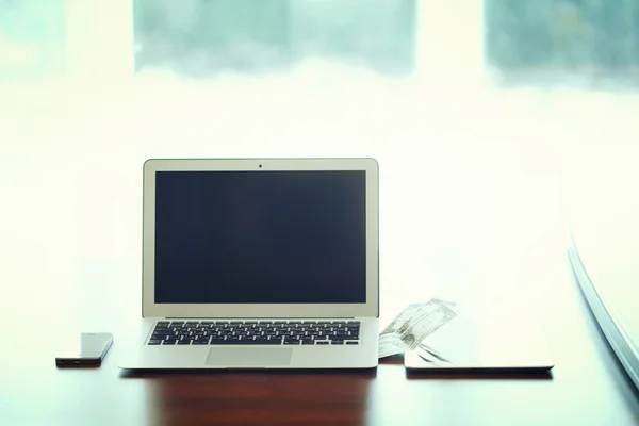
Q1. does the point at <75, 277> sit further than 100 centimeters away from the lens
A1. Yes

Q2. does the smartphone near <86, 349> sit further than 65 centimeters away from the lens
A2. Yes

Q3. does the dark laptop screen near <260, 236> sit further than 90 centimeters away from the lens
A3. Yes

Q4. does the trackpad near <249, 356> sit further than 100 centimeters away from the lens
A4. Yes

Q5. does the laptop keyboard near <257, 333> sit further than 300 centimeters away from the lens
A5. No

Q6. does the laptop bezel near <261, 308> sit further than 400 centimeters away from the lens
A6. No

